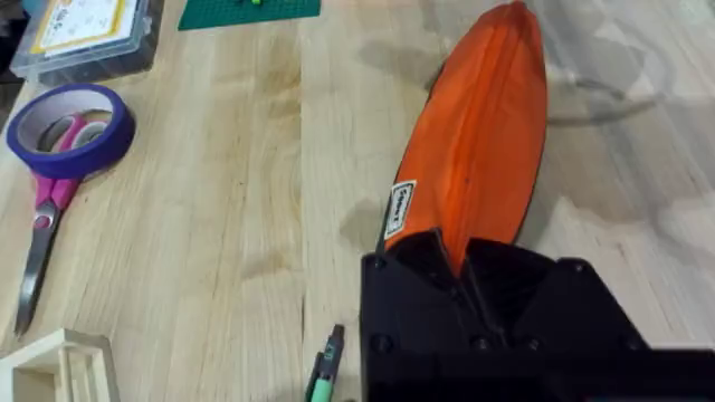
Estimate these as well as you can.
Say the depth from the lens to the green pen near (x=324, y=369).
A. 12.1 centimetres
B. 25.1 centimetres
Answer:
B. 25.1 centimetres
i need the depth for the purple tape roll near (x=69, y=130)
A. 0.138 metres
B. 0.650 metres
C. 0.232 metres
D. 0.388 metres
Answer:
D. 0.388 metres
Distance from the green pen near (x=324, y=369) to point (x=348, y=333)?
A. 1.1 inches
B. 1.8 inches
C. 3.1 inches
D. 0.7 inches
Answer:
A. 1.1 inches
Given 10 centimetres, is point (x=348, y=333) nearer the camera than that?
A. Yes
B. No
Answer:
B. No
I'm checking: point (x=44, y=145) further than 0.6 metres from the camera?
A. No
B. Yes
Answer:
A. No
